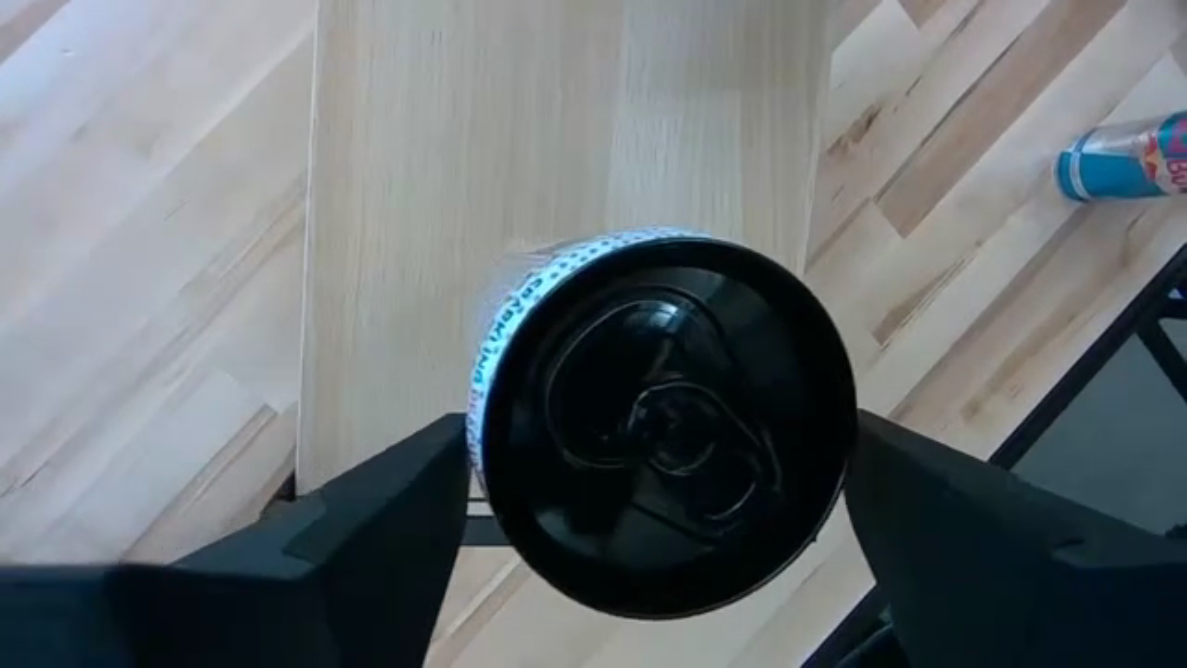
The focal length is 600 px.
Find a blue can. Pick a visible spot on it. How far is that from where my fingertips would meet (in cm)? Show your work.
Where the fingertips would meet: pixel (652, 444), depth ≈ 11.0 cm
Blue can: pixel (1123, 158), depth ≈ 39.9 cm
Ahead = object depth - fingertip depth = 39.9 - 11.0 = 28.9 cm
Right of the fingertips ≈ 34.2 cm
Down from the fingertips ≈ -14.0 cm
Straight-line distance = sqrt(ahead^2 + right^2 + down^2) = sqrt(28.9^2 + 34.2^2 + (-14.0)^2) = 46.9 cm
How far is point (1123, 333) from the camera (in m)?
0.479
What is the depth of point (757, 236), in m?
0.248
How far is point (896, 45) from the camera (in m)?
0.406
